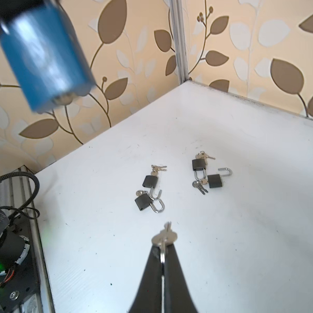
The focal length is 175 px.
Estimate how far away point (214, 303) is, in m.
0.268
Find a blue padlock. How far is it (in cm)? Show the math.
Position in the image: (45, 54)
Edge pixels: (13, 72), (78, 41)
Span in the image = sqrt((78 - 13)^2 + (72 - 41)^2) = 72 px
Actual span ≈ 2.4 cm
Depth = focal length * actual span / span in the image = 175 * 2.4 / 72 = 5.8 cm
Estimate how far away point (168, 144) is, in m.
0.533
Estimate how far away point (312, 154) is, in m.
0.413
